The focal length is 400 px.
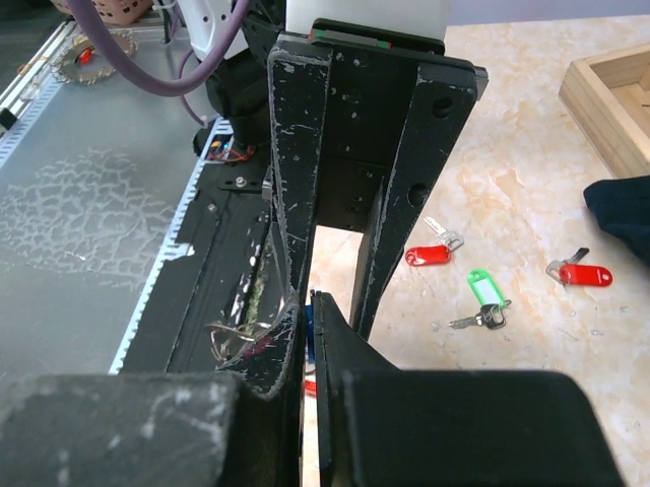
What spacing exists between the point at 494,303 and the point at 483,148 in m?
0.21

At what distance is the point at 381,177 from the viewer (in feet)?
0.57

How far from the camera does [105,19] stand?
0.80m

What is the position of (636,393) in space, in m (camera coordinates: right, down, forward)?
(0.267, 0.126, 0.338)

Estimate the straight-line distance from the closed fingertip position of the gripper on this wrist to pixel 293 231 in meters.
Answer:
0.03

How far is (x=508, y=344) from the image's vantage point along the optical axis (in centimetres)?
37.5

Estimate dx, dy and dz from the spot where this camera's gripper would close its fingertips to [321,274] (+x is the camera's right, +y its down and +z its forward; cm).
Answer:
(0.0, 1.1, 29.6)

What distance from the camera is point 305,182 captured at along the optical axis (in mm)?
150

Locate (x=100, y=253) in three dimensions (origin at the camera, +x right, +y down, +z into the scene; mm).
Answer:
(-286, 8, 502)

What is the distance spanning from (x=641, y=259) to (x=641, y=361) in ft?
0.30

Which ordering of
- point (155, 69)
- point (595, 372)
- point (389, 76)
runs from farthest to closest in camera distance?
point (155, 69), point (595, 372), point (389, 76)

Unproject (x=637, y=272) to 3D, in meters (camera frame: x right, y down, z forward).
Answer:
(0.310, 0.025, 0.390)

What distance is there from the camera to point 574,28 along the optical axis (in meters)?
0.59

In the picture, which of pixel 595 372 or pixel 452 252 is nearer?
pixel 595 372

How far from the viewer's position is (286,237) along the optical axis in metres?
0.16

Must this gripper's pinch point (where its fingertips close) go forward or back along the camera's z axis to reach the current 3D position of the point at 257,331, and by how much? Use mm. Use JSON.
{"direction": "forward", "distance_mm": 282}

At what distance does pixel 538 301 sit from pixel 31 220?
64.8cm

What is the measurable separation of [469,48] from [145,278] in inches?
22.42

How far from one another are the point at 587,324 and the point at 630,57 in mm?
340

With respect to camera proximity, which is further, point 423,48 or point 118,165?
point 118,165

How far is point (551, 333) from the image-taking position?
37.3cm

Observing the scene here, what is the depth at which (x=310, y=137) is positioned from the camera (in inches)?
5.59

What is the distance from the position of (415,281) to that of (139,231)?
35.1 cm

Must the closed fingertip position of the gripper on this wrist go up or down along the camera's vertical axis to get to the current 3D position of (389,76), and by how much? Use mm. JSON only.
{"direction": "up", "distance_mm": 80}

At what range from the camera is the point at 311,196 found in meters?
0.15

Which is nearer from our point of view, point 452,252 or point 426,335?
point 426,335

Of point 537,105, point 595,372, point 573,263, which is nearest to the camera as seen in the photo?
point 595,372
